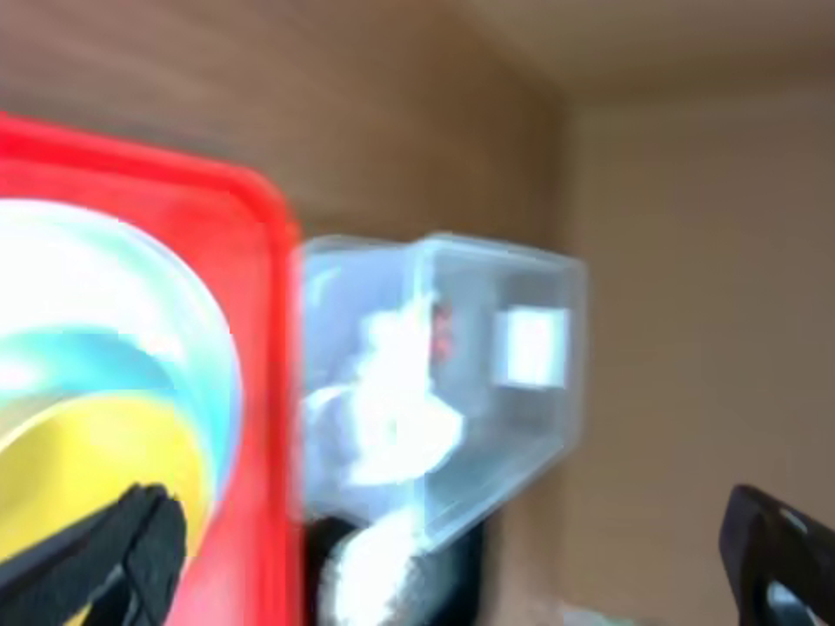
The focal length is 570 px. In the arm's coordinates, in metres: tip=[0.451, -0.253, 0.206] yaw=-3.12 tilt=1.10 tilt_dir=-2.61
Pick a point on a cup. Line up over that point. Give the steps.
Cup: at (0, 505)
Where the gripper would land: (73, 429)
Gap right in the image ~ -0.016 m
Gap up in the image ~ -0.017 m
Image right, in the arm's axes = (cos(yaw), sin(yaw)) = (cos(-3.12), sin(-3.12)) = (-1.000, -0.022)
Image up, in the arm's axes = (-sin(yaw), cos(yaw)) = (0.022, -1.000)
Move = gap right * image right + gap up * image up = -0.016 * (-1.000, -0.022) + (-0.017) * (0.022, -1.000) = (0.016, 0.017) m
Target = tip + move = (0.451, -0.253) + (0.016, 0.017) = (0.467, -0.236) m
Distance to move = sqrt(0.016**2 + 0.017**2) = 0.023 m
Lined up to begin with (within 0.02 m)? 0.023 >= 0.02, so no
